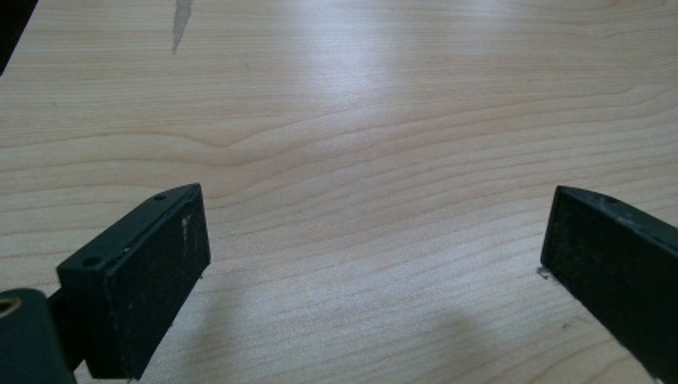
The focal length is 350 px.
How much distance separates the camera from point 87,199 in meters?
0.121

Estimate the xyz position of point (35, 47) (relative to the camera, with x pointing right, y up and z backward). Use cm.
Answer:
(-14.4, 6.9, -16.4)

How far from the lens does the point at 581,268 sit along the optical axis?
0.080m

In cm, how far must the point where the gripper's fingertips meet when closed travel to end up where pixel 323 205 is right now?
2.4

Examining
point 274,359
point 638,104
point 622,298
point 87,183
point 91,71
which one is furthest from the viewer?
point 638,104

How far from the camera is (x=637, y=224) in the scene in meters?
0.068

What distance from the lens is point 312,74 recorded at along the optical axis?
0.562 feet

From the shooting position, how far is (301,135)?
0.484ft

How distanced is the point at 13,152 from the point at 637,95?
0.294m

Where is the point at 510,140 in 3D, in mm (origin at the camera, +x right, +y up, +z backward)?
(79, 24, -159)

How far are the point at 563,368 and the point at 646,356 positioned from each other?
0.151 feet

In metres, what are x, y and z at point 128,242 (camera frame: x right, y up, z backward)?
(-0.038, -0.009, -0.062)

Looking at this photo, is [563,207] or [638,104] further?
[638,104]

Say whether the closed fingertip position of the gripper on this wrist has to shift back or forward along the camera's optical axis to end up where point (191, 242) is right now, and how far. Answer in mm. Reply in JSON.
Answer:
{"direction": "back", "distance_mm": 30}

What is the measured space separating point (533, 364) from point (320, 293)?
6.8cm

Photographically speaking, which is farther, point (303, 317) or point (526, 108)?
point (526, 108)

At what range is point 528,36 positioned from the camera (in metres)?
0.213

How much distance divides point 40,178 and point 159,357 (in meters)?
0.082

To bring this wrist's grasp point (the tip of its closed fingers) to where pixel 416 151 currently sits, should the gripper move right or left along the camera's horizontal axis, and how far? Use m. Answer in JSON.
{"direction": "right", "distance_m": 0.023}

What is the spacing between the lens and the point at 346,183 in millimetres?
136

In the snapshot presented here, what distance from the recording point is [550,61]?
199mm

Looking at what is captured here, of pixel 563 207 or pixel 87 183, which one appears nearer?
pixel 563 207

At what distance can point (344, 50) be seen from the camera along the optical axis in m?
0.185

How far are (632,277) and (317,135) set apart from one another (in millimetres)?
113

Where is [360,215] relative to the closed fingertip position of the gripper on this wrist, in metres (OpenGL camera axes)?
(-0.002, -0.007, -0.017)

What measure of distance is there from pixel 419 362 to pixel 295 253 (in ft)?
0.167

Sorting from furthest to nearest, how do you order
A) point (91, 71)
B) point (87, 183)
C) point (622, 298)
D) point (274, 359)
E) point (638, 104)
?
point (638, 104) > point (91, 71) > point (87, 183) > point (274, 359) > point (622, 298)
